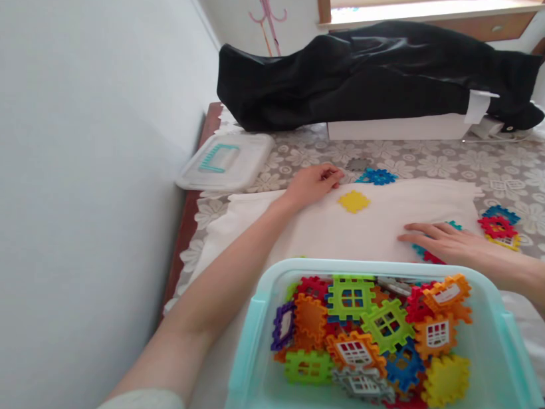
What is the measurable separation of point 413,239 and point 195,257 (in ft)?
1.238

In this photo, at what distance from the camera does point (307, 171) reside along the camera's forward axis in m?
0.388

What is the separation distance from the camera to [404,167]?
16.60 inches

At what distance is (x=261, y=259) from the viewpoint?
1.153 feet

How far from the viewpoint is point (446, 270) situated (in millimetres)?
178

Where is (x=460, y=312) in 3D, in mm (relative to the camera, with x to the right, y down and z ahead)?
(200, 158, 186)

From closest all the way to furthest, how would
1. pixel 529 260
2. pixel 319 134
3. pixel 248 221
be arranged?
pixel 529 260 < pixel 248 221 < pixel 319 134

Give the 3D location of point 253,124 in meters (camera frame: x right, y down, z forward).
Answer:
(-0.045, -0.275, 0.573)

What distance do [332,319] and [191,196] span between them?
1.417 feet

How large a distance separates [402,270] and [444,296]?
58 millimetres

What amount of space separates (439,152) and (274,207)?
43.3cm

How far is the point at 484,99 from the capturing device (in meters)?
0.299

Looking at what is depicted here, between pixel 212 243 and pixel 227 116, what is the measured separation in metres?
0.537

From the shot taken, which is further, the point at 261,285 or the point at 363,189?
the point at 363,189

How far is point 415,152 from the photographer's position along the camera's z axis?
0.439 m

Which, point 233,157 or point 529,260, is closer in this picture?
point 529,260

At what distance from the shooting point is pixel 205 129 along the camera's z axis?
70.4 centimetres

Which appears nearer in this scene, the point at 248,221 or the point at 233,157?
the point at 248,221

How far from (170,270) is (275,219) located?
225mm

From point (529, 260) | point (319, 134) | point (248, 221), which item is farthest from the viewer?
point (319, 134)

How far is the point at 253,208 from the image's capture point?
444 millimetres

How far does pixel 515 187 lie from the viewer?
1.032 feet

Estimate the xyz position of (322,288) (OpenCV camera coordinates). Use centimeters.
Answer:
(6.2, 13.9, 26.0)
